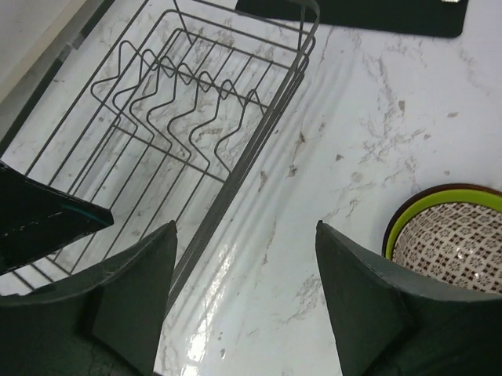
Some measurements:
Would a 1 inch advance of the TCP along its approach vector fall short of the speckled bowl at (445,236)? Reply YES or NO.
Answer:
YES
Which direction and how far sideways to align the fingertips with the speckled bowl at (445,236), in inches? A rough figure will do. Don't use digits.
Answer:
Right eight inches
